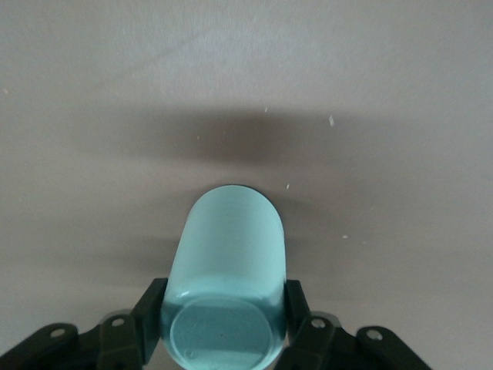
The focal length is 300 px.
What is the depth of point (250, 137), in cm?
18.7
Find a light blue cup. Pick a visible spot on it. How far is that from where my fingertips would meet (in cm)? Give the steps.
Where the fingertips would meet: at (228, 294), depth ≈ 16.4 cm
Light blue cup: at (223, 323), depth ≈ 12.5 cm
Ahead = object depth - fingertip depth = 12.5 - 16.4 = -3.9 cm
Right of the fingertips ≈ 0.0 cm
Down from the fingertips ≈ -0.2 cm
Total distance = √(ahead² + right² + down²) = √((-3.9)² + 0.0² + (-0.2)²) = 3.9 cm
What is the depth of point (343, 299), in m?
0.22
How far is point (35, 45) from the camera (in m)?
0.17
